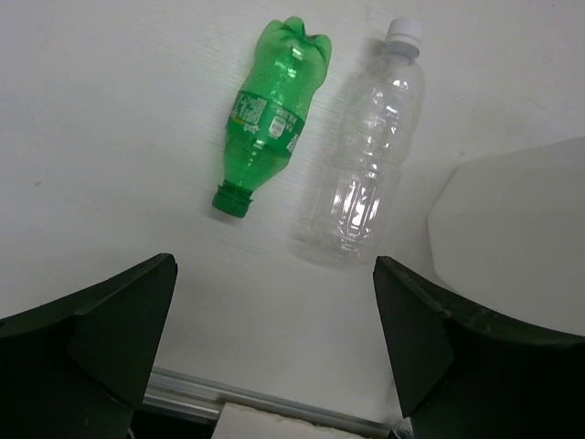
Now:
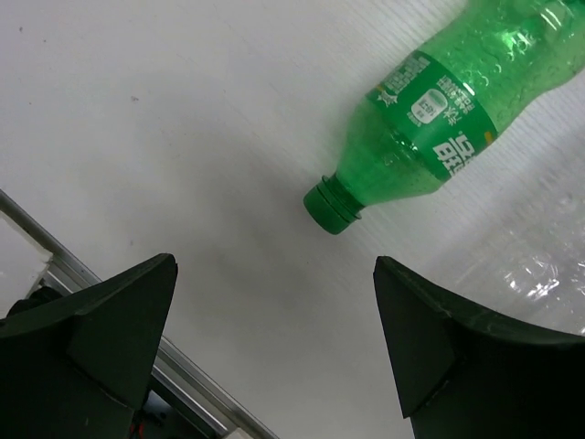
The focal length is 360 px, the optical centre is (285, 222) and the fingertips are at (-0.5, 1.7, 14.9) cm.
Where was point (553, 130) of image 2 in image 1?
[323, 101]
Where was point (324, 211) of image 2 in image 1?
[231, 205]
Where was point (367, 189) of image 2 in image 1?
[246, 182]
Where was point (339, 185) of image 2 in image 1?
[232, 185]
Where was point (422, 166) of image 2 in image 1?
[277, 156]
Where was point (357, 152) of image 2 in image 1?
[230, 163]
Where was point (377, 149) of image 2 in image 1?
[240, 157]
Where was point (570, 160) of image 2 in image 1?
[338, 113]
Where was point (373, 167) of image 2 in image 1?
[243, 169]
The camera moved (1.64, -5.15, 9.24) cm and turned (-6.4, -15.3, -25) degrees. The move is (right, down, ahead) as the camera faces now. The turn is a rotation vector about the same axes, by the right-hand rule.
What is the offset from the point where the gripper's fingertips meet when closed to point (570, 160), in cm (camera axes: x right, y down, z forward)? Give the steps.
In image 1: (338, 113)
Lens distortion: small
Without the rotation = (338, 113) rotated by (6.4, 15.3, 25) degrees = (503, 115)
Parallax in x = 503 − 570 = -67 px
Pixels from centre = 503 − 285 = 218 px
Depth = (focal length × move right − pixels from centre × move ahead) ÷ parallax = (360 × 1.64 − 218 × 9.24) ÷ (-67) = (590.4 − 2014.32) ÷ (-67) = -1423.92 ÷ (-67) = 21.3 cm
Right of the camera ≈ 17.1 cm
Down from the camera ≈ -3.7 cm
Offset = (right, down, depth) − fingertips = (17.1, -3.7, 21.3) − (-0.5, 1.7, 14.9) = (17.6, -5.4, 6.4) cm
If I closed now, would that point be between the fingertips? no
